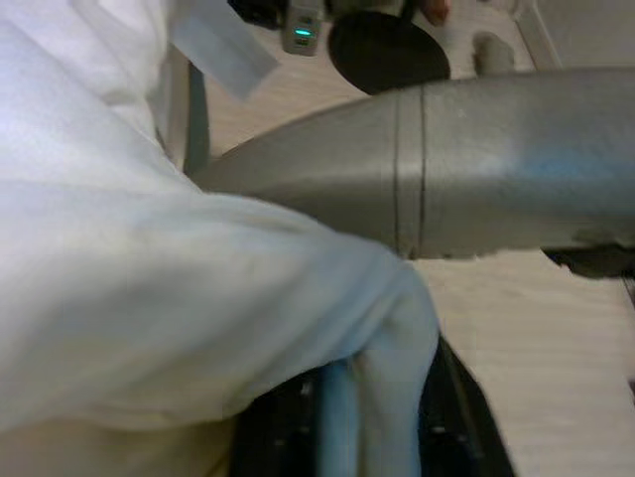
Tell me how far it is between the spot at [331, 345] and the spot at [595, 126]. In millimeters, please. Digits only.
180
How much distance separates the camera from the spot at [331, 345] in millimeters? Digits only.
66
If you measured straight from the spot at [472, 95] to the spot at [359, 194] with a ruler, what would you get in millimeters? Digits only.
73
